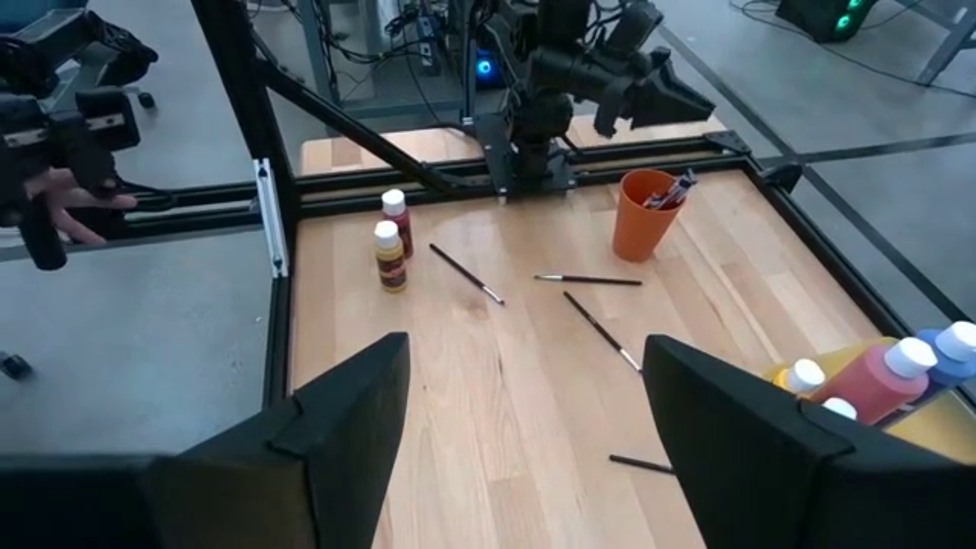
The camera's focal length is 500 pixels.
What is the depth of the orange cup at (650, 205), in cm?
66.5
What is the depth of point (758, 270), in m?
0.678
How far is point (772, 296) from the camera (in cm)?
64.9
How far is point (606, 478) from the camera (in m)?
0.491
